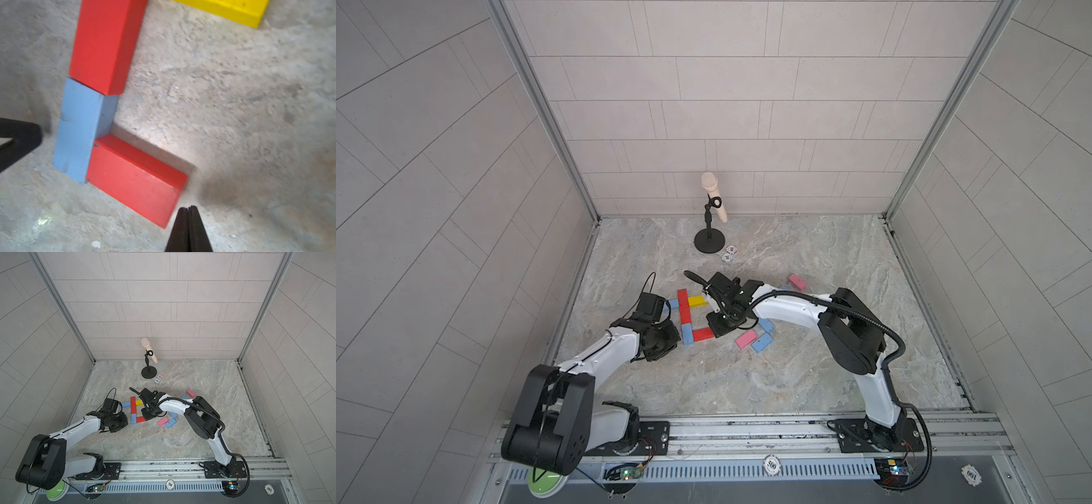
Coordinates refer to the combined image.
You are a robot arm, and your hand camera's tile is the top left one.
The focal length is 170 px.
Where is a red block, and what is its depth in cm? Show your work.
Location: (135, 179)
Edge pixels: (90, 156), (177, 203)
Apparent size = sqrt((177 - 90)^2 + (203 - 156)^2) = 99 px
True size: about 6.1 cm
Depth = focal length * true size / apparent size = 170 * 6.1 / 99 = 10.5 cm
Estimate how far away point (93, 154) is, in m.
0.11
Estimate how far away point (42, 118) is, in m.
0.13
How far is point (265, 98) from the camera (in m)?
0.09
